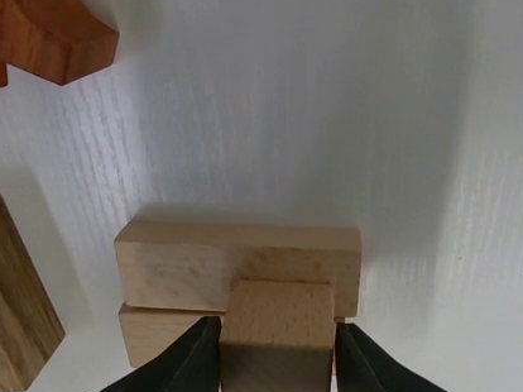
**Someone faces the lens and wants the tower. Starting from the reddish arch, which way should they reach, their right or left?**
Left

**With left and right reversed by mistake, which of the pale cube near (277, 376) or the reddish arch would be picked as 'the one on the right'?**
The reddish arch

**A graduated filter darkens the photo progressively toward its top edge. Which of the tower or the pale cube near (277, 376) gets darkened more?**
The tower

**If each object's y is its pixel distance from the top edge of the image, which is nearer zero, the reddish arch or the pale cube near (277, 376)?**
The reddish arch

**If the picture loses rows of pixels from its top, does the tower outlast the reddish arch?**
Yes

